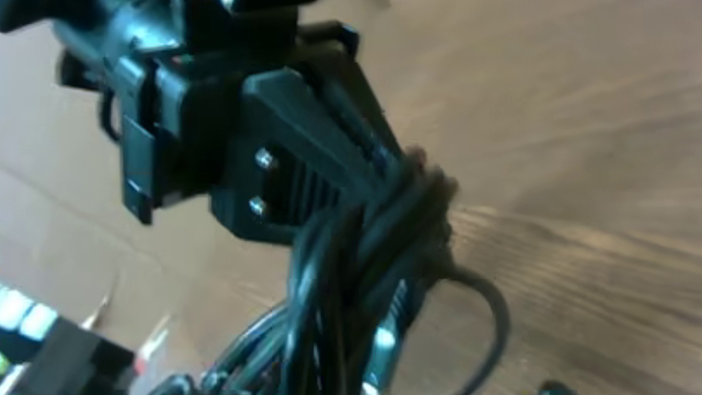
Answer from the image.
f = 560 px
Query: Camera-to-spot at column 455, row 222 range?
Result: Maybe 17.8 inches.
Query: In this picture, how far from the camera is the spot at column 149, row 184?
Result: It's 7.7 inches away.
Query: From the camera, how far is the spot at column 354, row 248?
Result: I'd estimate 6.0 inches.
Query: dist the spot at column 61, row 106 to the spot at column 520, row 260?
Result: 31.2 inches or so.
Query: Compute the depth of the spot at column 689, row 182 in camera coordinates.
Result: The camera is 11.8 inches from the spot at column 689, row 182.
